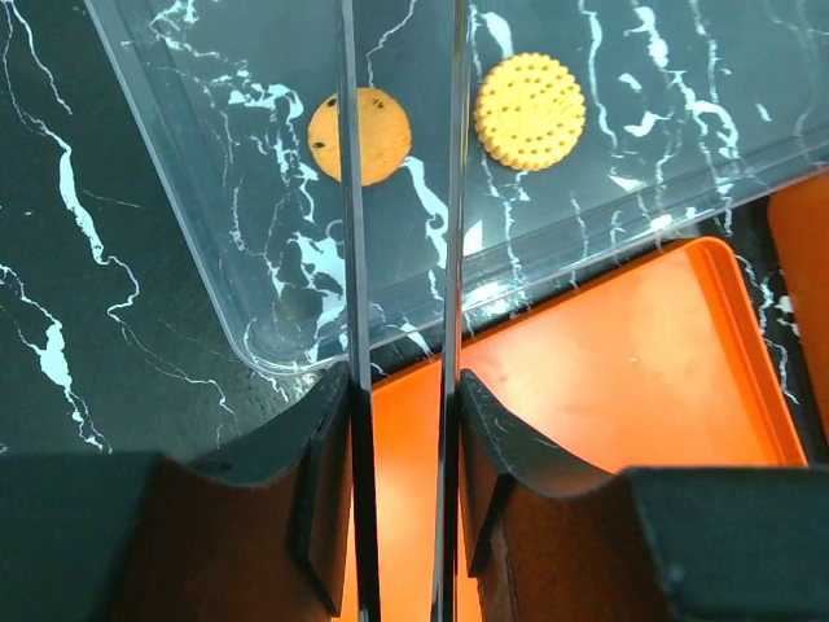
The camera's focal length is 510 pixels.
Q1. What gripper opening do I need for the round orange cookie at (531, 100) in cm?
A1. 4.7 cm

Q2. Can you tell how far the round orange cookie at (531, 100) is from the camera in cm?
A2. 21.3 cm

